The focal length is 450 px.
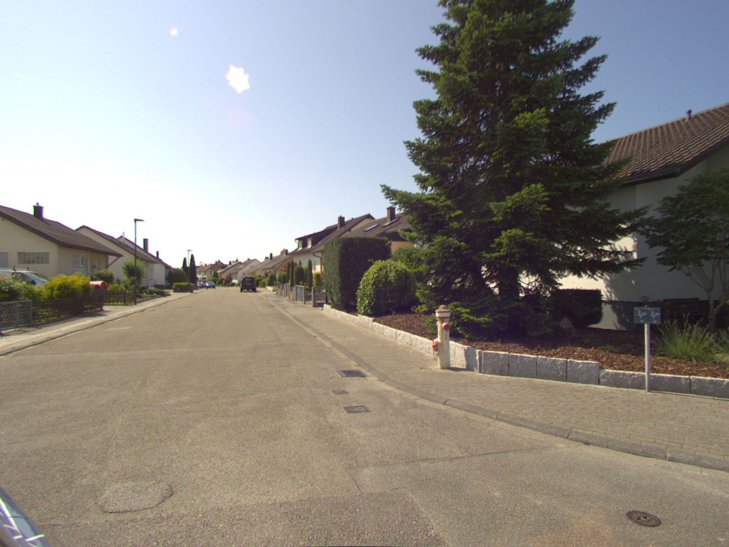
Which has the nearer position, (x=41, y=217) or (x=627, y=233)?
(x=627, y=233)

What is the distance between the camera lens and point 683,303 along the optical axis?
11923 mm

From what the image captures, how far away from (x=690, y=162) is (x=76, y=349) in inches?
574

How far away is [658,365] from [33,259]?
111 ft

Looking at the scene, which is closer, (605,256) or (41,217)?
(605,256)

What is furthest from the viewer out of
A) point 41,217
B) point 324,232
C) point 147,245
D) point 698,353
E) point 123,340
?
point 147,245

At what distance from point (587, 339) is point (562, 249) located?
1.92 meters

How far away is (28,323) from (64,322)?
201 centimetres

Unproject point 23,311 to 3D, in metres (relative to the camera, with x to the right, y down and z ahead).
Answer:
(-11.32, 1.22, 14.95)

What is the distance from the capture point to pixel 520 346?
324 inches

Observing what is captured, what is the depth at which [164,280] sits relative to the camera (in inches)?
2849

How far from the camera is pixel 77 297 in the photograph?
1934cm

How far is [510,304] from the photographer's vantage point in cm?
918

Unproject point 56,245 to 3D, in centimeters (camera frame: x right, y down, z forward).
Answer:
(-1955, -177, 2861)

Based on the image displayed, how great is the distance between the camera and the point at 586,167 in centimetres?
1092

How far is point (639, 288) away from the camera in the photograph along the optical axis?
11.5 meters

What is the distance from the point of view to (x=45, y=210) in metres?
36.6

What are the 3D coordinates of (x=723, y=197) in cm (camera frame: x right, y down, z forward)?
(654, -135, 837)

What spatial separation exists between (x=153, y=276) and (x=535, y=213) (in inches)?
2456

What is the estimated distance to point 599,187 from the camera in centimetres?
918

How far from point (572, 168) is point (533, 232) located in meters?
1.93

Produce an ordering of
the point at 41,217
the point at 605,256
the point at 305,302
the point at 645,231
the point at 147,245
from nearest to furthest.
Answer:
the point at 645,231
the point at 605,256
the point at 305,302
the point at 41,217
the point at 147,245

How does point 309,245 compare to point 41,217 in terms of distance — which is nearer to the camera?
point 41,217
